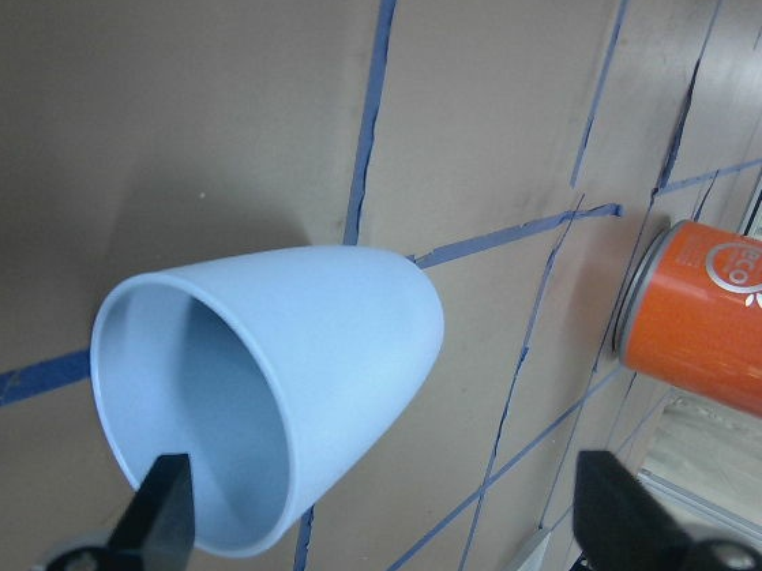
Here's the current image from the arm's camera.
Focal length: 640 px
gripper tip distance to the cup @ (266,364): 0.04 metres
